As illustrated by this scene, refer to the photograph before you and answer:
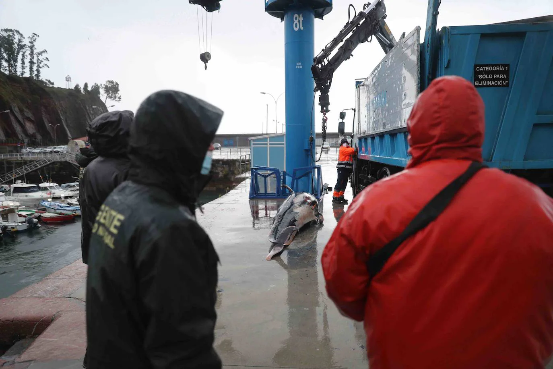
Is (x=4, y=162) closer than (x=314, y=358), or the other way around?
(x=314, y=358)

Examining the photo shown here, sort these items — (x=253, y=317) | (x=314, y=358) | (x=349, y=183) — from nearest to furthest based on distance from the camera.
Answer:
(x=314, y=358), (x=253, y=317), (x=349, y=183)

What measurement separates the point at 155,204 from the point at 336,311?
298cm

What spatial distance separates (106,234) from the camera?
1.26m

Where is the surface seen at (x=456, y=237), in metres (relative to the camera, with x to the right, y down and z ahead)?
(0.64, 0.19, 1.25)

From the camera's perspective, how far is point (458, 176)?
4.26ft

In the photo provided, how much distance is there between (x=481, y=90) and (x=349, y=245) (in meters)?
4.04

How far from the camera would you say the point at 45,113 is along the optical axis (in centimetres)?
6512

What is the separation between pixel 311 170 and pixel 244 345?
297 inches

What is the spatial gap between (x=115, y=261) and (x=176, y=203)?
277mm

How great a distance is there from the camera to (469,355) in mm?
1280

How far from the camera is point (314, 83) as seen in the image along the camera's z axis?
34.5ft

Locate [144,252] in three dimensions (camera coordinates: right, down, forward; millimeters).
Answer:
(-428, 221, 1131)

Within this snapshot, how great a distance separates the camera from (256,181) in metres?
11.1

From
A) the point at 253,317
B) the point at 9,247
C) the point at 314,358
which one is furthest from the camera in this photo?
the point at 9,247

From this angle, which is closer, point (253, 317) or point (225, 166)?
point (253, 317)

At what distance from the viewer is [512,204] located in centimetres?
122

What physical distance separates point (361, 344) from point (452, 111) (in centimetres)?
241

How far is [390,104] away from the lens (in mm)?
6641

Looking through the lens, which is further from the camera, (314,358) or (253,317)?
(253,317)

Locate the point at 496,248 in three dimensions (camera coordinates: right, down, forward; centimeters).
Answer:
(76, 22, 121)

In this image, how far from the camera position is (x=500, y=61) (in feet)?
14.4

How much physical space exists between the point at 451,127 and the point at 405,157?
482 cm
